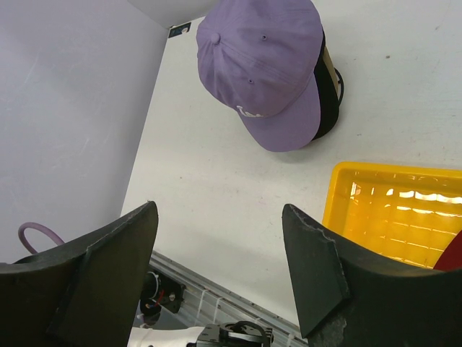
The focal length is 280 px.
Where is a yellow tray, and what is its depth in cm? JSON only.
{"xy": [398, 211], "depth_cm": 42.1}
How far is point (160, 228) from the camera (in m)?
0.770
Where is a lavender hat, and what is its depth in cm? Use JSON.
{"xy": [258, 45], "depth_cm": 36.4}
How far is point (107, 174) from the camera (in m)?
0.918
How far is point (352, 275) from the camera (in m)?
0.066
